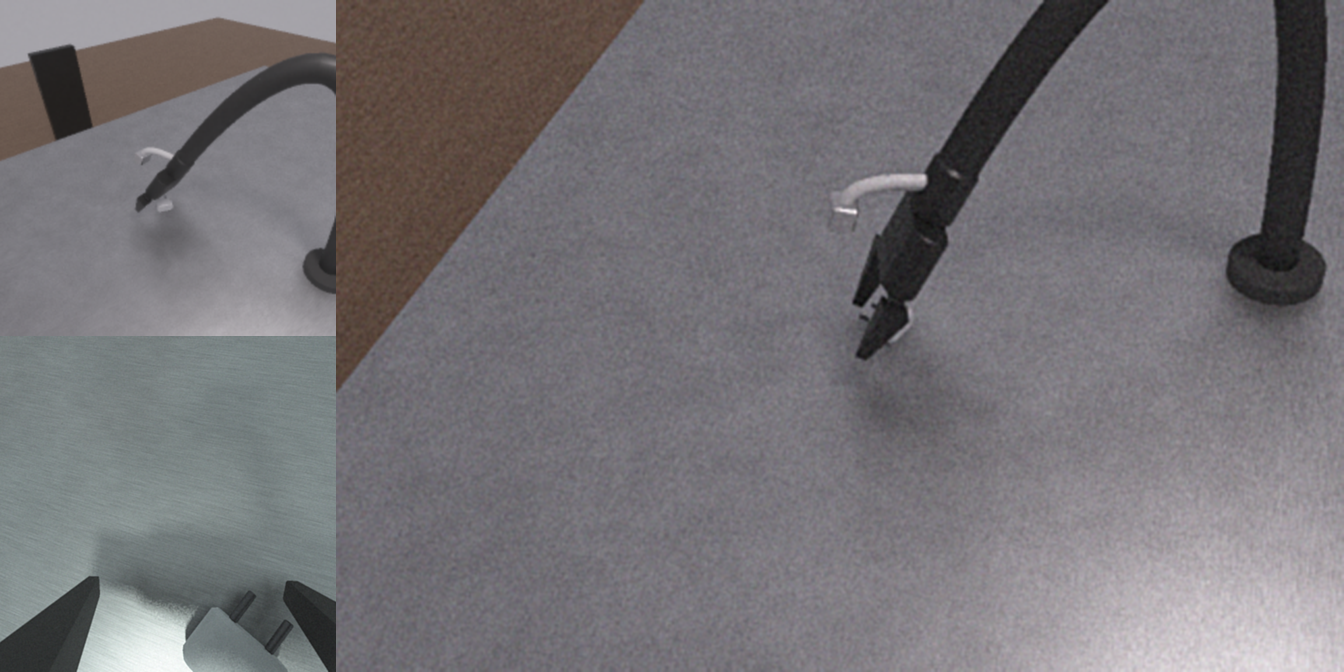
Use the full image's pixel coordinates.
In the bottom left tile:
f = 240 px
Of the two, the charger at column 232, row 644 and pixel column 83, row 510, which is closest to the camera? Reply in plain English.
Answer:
The charger at column 232, row 644 is the nearer one.
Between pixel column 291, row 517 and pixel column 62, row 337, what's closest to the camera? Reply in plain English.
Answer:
Pixel column 291, row 517.
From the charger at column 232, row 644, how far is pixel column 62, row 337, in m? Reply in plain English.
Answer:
Somewhere around 0.233 m.
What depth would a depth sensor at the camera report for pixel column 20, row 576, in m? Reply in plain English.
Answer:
It's roughly 0.139 m from the lens.
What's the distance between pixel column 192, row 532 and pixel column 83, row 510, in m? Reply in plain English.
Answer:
I get 0.068 m.
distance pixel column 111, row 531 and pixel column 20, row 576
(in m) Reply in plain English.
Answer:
Roughly 0.062 m in a straight line.
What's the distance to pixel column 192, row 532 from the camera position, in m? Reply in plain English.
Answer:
Around 0.135 m.
